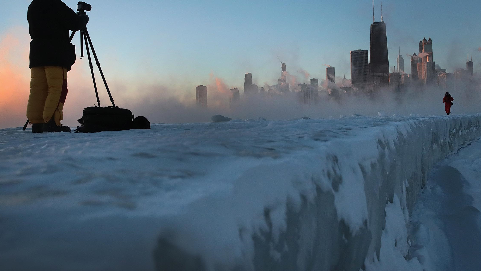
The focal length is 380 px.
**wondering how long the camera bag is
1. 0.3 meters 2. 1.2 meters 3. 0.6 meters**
3.

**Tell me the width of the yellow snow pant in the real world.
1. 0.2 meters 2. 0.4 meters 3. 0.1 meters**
2.

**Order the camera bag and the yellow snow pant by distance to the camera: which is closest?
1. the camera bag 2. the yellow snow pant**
1.

